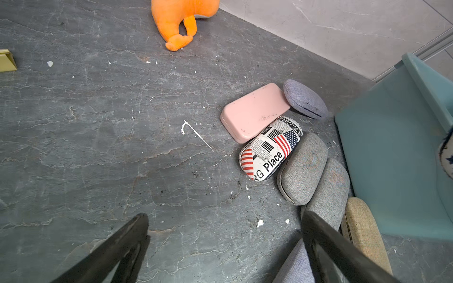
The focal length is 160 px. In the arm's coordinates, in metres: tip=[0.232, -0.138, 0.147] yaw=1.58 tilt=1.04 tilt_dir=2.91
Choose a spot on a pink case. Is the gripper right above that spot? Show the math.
Pink case: at (249, 114)
Where the gripper would land: (187, 229)
Error right in the picture ≈ 0.086 m
Error up in the picture ≈ 0.171 m
Picture right, in the arm's axes = (cos(yaw), sin(yaw)) = (cos(1.58), sin(1.58)) = (-0.009, 1.000)
Picture up, in the arm's axes = (-sin(yaw), cos(yaw)) = (-1.000, -0.009)
Move = error right × picture right + error up × picture up = 0.086 × (-0.009, 1.000) + 0.171 × (-1.000, -0.009) = (-0.172, 0.084) m
New position = tip + move = (0.232, -0.138) + (-0.172, 0.084) = (0.060, -0.054) m
Length of the move = √((-0.172)² + 0.084²) = 0.191 m
Lined up (within 0.02 m)? 0.191 ≥ 0.02, so no
